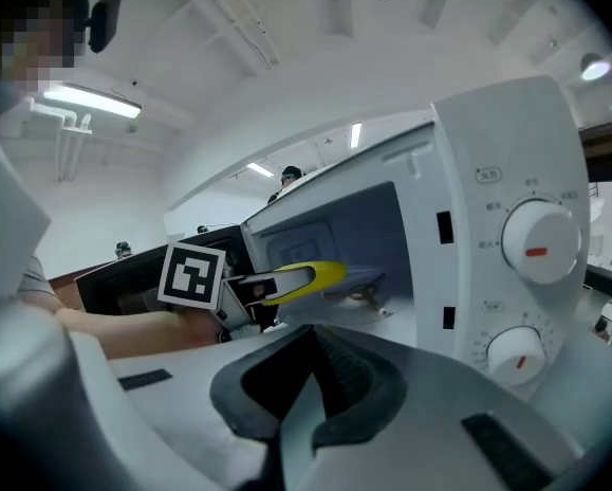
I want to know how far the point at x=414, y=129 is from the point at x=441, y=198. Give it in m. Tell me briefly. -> The point at x=414, y=129 and the point at x=441, y=198 are 0.051 meters apart.
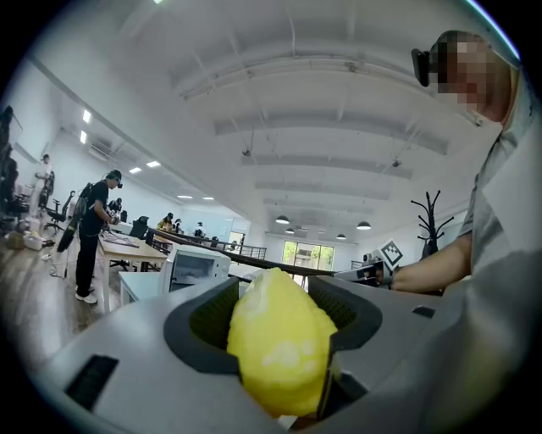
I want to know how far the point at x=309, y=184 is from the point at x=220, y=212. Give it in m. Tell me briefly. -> The point at x=309, y=184 and the point at x=220, y=212 are 4.208 meters apart.
